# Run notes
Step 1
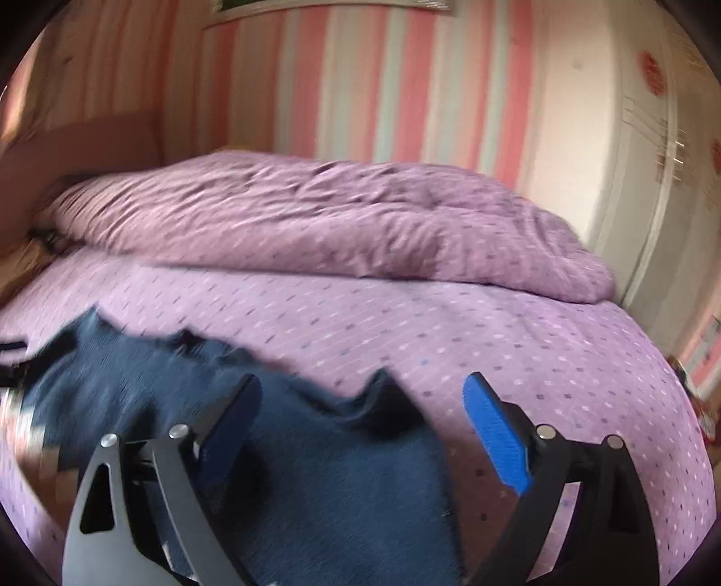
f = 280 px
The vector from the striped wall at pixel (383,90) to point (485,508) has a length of 149.0 cm.
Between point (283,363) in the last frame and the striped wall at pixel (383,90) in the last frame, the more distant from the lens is the striped wall at pixel (383,90) in the last frame.
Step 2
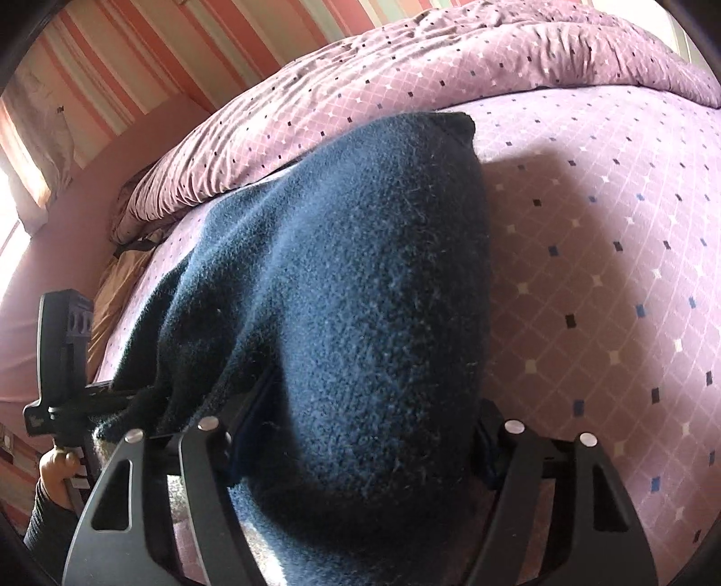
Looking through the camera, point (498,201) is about 19.5 cm away.
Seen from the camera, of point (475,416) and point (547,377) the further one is point (547,377).
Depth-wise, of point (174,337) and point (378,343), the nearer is point (378,343).
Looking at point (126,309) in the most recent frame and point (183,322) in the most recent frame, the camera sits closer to point (183,322) in the most recent frame.
